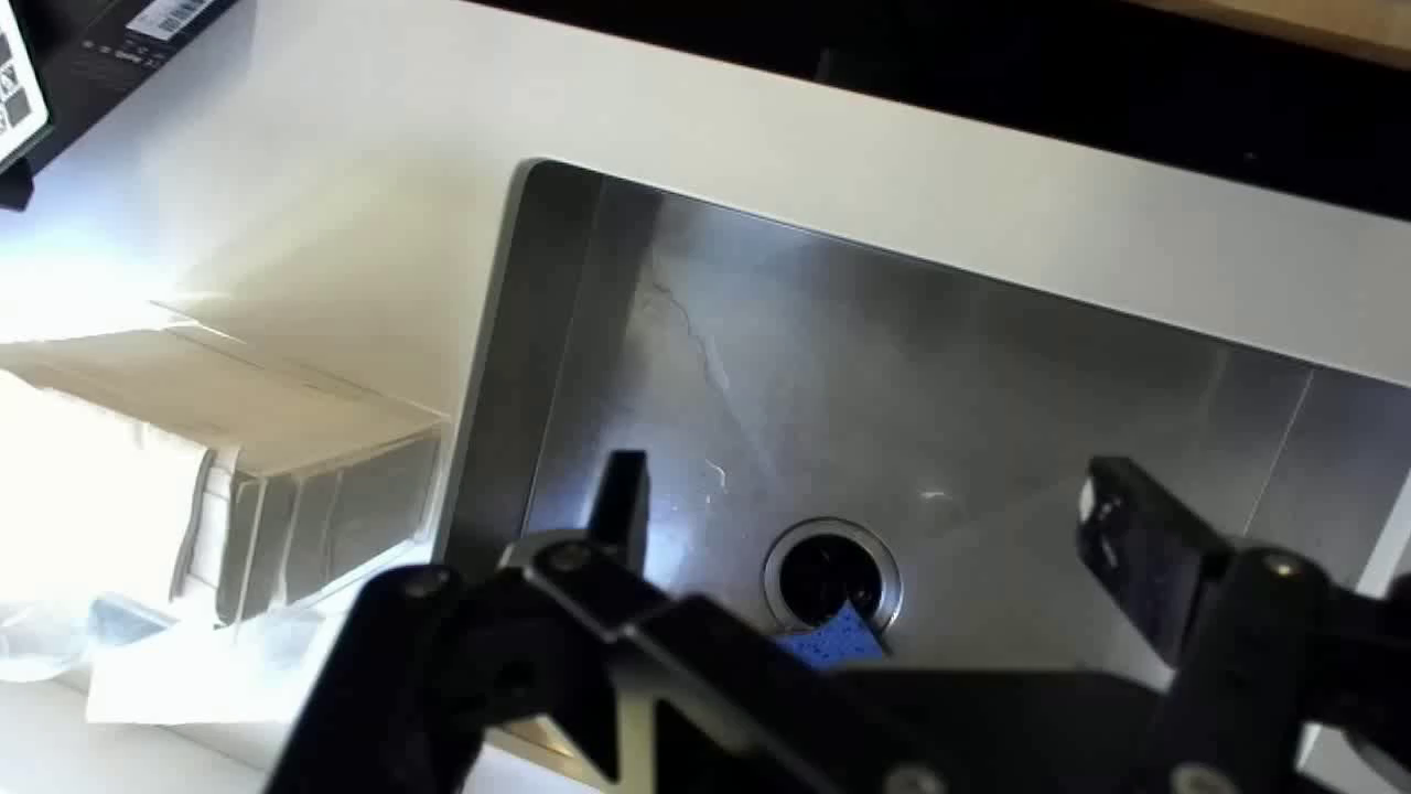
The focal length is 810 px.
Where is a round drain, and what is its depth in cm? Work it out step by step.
Position in the image: (830, 566)
Opposite edges: (764, 574), (898, 574)
Span in the image = 898 - 764 = 134 px
Actual span: about 11.5 cm
Distance = focal length * actual span / span in the image = 810 * 11.5 / 134 = 69.5 cm
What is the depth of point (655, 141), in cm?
52.0
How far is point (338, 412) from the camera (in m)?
0.518
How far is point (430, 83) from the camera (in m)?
0.538
